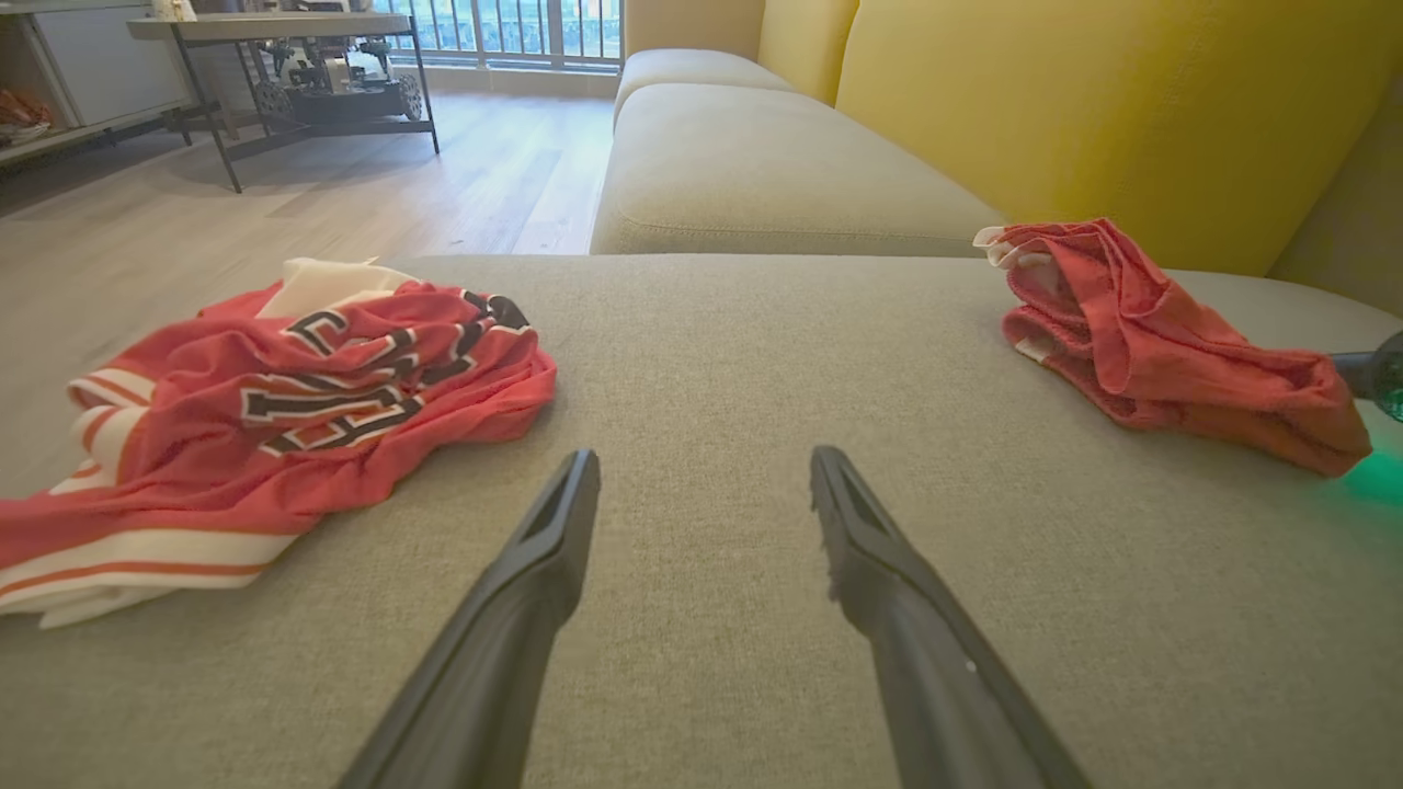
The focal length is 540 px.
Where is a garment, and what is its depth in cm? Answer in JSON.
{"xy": [1108, 324], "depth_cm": 25.6}
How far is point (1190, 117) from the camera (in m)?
0.563
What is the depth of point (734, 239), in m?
0.637
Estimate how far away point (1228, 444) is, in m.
0.275
